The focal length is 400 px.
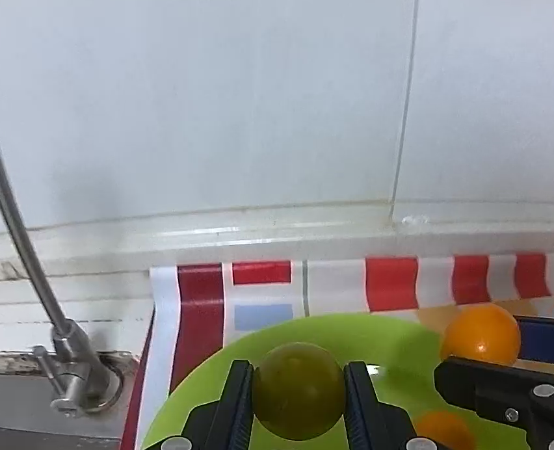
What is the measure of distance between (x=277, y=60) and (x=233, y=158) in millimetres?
70

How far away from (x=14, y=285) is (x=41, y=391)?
9.6 centimetres

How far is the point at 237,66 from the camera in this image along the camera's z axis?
8.99 inches

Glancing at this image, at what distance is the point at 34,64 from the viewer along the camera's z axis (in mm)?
209

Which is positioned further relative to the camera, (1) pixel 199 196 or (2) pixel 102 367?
(1) pixel 199 196

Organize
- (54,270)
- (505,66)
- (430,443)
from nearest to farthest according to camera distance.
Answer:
(430,443) < (505,66) < (54,270)

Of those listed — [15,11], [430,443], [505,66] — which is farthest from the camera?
[505,66]

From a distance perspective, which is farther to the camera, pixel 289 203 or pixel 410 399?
pixel 289 203

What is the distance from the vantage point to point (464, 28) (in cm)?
21.7

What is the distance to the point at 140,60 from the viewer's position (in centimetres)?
21.9

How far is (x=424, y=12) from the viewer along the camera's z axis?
0.696 ft

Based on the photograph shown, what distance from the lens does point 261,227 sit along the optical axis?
0.285 metres

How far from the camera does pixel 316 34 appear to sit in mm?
220

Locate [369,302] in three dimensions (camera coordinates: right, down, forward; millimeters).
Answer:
(68, 56, 283)

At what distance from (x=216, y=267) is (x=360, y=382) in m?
0.193

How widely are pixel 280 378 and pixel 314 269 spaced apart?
0.187 m

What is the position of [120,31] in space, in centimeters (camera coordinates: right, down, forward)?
(-9.4, -11.8, 20.8)

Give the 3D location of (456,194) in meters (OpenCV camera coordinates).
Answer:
(0.137, -0.026, 0.287)

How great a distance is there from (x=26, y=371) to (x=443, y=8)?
383mm

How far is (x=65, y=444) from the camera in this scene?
20.2 cm

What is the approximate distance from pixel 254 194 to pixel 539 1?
25.0cm

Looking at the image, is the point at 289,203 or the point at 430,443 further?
the point at 289,203

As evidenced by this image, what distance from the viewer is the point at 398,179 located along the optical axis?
27.7cm
